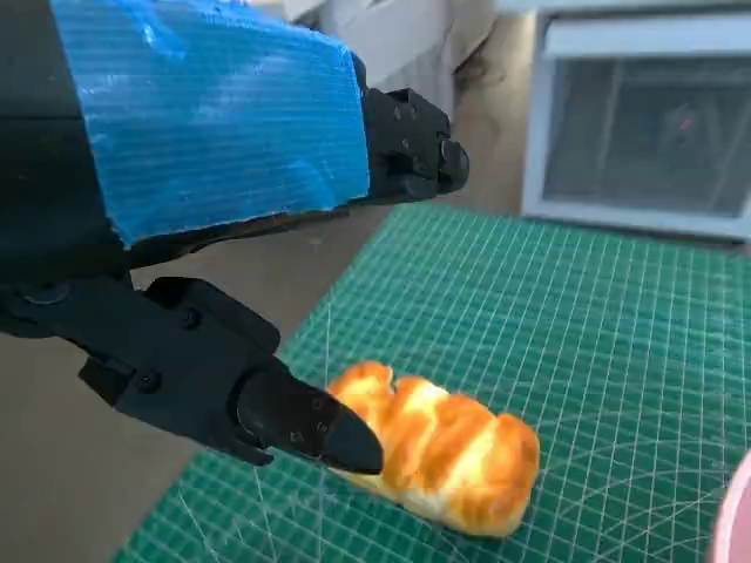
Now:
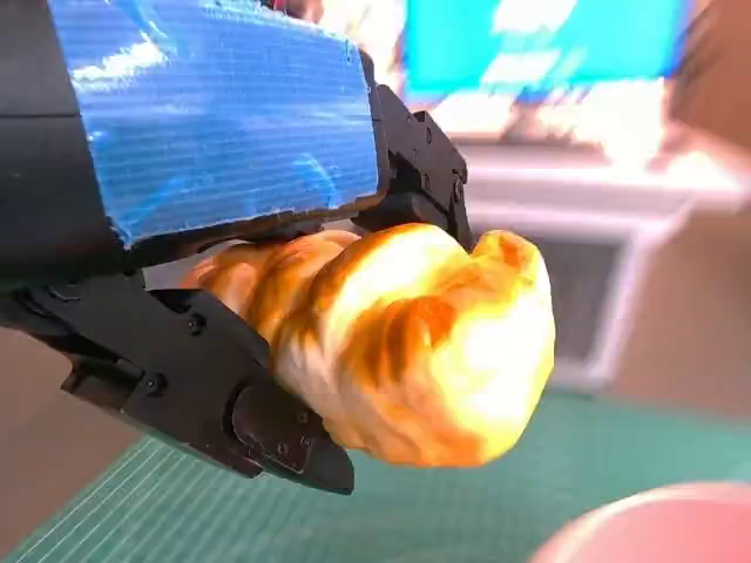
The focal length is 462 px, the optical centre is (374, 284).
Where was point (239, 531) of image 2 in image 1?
hidden
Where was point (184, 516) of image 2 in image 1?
hidden
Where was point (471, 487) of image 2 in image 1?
[641, 352]
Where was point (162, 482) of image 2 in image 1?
[345, 344]
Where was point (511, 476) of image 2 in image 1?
[684, 342]
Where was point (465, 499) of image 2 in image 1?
[635, 363]
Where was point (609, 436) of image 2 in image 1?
out of view
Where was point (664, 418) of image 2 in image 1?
out of view
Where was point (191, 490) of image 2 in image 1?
[371, 352]
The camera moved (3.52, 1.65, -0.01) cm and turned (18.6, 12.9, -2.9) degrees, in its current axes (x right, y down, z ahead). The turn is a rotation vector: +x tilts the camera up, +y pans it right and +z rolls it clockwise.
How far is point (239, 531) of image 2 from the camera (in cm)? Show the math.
Same point in image 1: hidden, so can't triangulate
Depth ≈ 24.7 cm
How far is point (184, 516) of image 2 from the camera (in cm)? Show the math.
Same point in image 1: hidden, so can't triangulate
Depth ≈ 25.4 cm
